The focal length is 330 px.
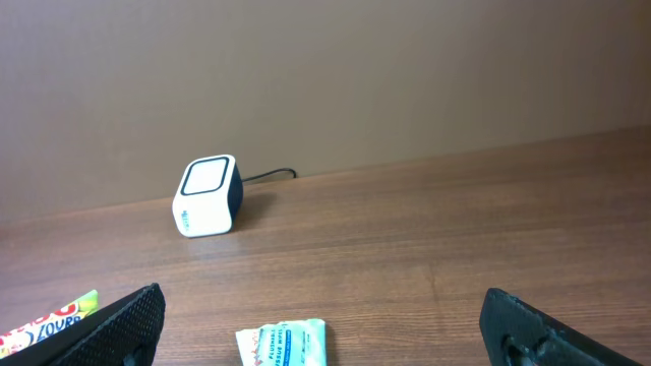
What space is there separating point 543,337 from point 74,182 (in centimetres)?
83.8

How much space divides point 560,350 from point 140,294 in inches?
3.76

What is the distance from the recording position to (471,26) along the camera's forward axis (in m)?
0.506

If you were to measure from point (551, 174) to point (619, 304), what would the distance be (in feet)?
0.811

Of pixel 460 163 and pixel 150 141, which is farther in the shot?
pixel 150 141

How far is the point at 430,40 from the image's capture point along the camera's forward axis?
51.9 cm

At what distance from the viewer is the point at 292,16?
1.697ft

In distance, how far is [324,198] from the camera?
21.41 inches

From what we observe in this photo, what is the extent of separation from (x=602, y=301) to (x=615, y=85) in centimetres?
43.1

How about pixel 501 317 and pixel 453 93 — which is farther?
pixel 453 93

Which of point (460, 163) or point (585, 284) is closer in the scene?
point (585, 284)

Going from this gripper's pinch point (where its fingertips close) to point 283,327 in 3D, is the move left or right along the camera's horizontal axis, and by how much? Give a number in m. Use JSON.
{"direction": "left", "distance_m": 0.033}

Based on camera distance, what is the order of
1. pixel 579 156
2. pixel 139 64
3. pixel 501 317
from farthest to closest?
pixel 139 64
pixel 579 156
pixel 501 317

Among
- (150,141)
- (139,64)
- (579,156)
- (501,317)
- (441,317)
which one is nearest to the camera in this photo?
(501,317)

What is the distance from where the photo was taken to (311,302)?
0.345 meters

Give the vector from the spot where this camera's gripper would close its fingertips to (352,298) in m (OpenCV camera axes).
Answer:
(0.031, 0.085, 0.244)

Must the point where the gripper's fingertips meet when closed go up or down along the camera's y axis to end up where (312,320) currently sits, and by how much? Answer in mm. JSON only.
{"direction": "down", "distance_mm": 90}

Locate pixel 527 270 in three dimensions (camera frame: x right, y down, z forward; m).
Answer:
(0.203, 0.089, 0.325)

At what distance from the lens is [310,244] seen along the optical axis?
43.7 cm

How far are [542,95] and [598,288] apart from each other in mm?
369

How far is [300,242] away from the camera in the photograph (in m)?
0.447

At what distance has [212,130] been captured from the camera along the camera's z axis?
0.614 m

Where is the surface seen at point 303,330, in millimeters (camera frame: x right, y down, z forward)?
(-16, 126, 278)

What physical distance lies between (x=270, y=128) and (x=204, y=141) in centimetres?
13.0

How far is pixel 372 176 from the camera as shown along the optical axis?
0.583 meters

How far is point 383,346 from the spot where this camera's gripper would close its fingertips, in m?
0.222

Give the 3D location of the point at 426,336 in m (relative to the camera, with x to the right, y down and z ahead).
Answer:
(0.090, 0.133, 0.283)
